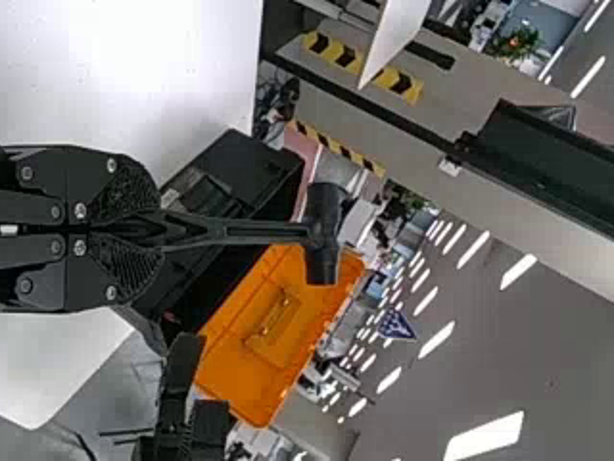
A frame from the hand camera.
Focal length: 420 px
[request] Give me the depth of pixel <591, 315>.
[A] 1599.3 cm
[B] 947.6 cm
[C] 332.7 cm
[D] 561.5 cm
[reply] [C]
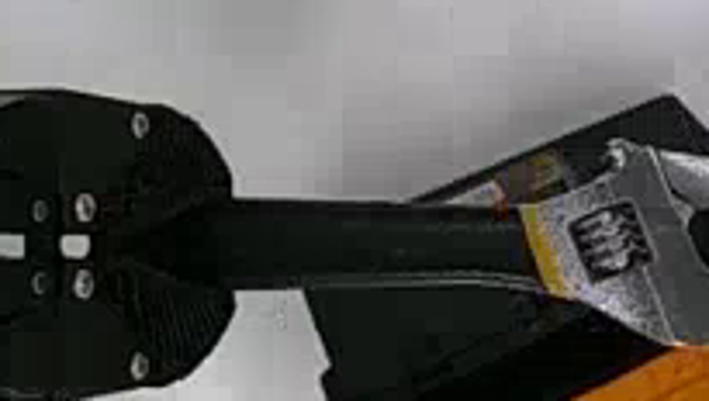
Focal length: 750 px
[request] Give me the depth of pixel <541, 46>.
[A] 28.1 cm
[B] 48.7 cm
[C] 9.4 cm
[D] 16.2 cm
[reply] [B]
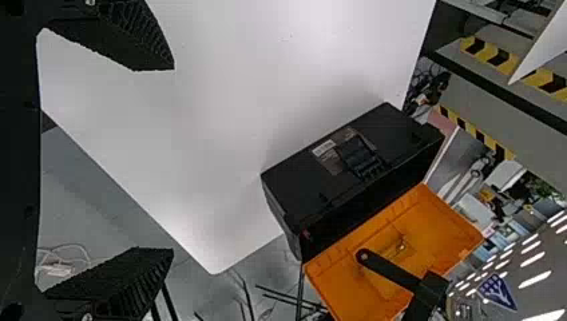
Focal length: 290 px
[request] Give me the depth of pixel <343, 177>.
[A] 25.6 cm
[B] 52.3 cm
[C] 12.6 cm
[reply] [B]
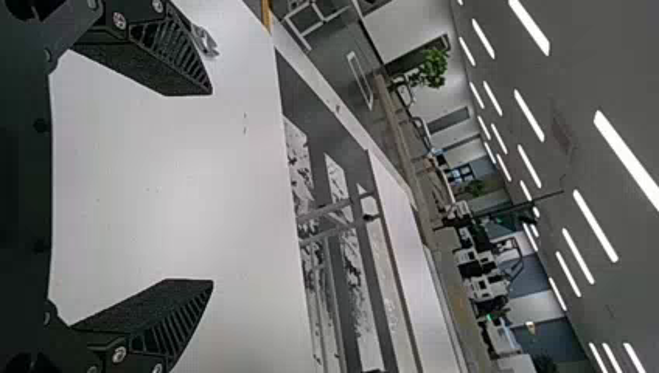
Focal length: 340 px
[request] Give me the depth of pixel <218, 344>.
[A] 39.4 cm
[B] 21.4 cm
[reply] [A]
